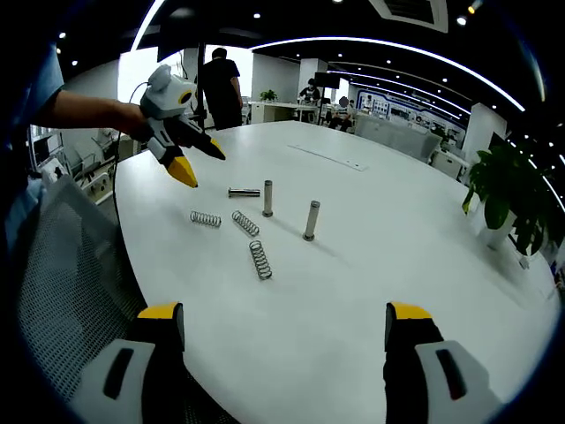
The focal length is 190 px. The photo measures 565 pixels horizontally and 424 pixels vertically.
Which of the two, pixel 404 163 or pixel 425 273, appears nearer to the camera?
pixel 425 273

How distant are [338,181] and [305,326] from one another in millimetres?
350

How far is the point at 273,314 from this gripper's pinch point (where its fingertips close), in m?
0.058

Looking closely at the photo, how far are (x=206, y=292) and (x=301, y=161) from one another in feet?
1.444

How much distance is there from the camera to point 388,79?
4230 mm

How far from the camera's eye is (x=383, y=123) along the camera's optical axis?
88.3cm

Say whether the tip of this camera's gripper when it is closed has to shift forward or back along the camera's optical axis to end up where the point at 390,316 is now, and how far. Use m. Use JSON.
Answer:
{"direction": "back", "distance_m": 0.046}

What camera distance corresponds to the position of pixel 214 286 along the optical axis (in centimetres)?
18.7

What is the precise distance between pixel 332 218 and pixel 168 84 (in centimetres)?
33.5

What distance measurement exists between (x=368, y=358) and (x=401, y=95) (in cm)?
736.7

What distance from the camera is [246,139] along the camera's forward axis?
0.700 metres

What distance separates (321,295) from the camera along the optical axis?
0.190 meters

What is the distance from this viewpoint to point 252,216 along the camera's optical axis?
0.293 metres

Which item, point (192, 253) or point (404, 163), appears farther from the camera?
point (404, 163)

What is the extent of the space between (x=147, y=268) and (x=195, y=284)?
0.078m

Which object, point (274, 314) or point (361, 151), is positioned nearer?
point (274, 314)

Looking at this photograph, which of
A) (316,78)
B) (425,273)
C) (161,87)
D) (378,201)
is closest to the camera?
(161,87)

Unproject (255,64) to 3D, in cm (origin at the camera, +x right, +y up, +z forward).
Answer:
(-85.4, 436.8, 386.1)

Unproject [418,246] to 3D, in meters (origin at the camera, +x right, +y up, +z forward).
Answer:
(0.232, -0.047, 0.263)

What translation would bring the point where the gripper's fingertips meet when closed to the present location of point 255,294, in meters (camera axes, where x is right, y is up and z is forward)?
(-0.036, -0.019, 0.060)

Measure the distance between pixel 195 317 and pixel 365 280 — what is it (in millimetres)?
199

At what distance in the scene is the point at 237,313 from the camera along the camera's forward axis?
0.544 feet

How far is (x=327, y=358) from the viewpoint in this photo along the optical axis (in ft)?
0.437

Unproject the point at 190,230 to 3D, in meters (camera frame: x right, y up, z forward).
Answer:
(-0.144, -0.018, 0.254)

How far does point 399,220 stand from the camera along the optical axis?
32.0 cm

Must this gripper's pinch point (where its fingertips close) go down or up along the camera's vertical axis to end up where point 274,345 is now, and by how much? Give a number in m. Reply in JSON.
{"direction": "down", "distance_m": 0.055}

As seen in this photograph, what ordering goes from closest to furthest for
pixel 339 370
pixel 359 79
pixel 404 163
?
pixel 339 370, pixel 404 163, pixel 359 79
